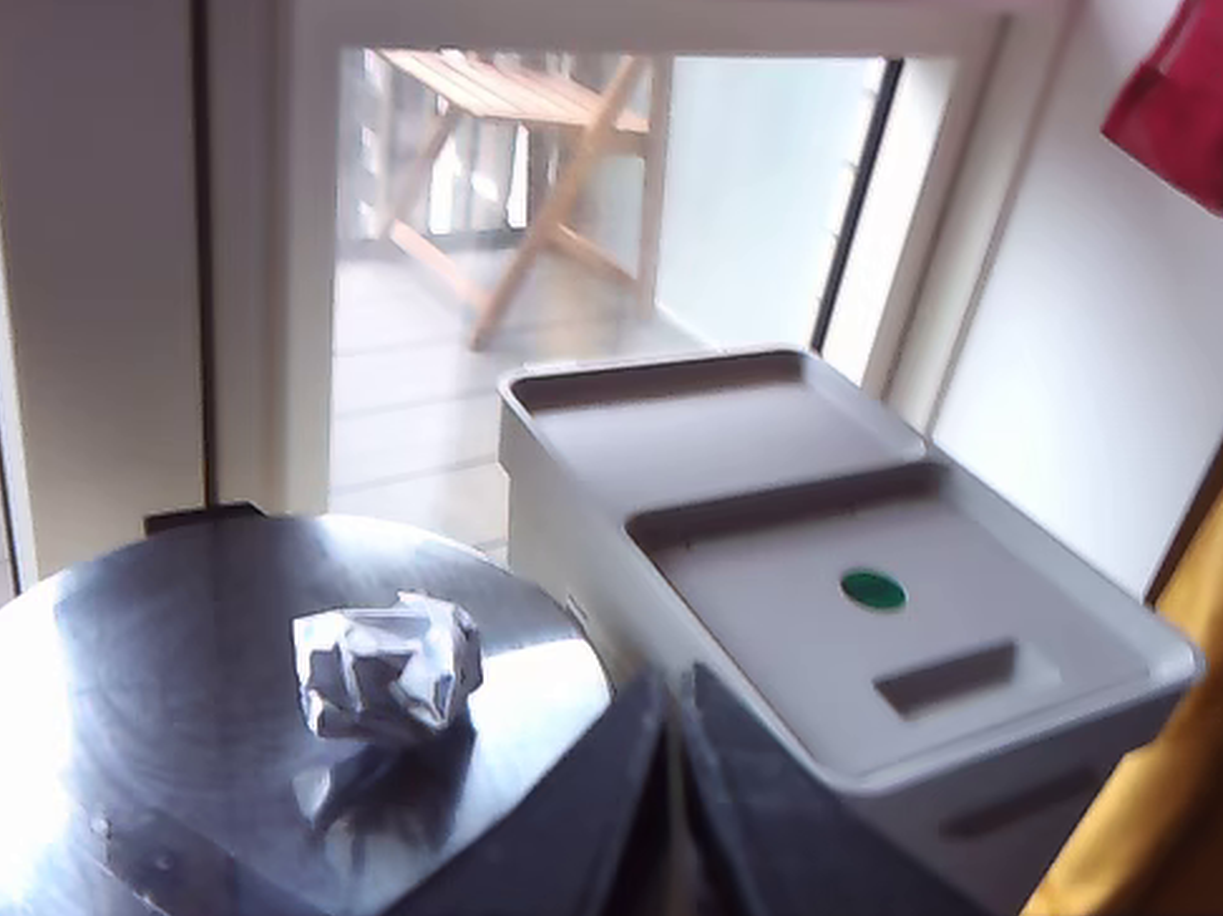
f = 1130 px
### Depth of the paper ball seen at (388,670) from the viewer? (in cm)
Approx. 44.6 centimetres

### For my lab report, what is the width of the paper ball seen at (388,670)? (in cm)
Approx. 7.2 centimetres

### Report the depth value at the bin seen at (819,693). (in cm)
Approx. 51.7 centimetres

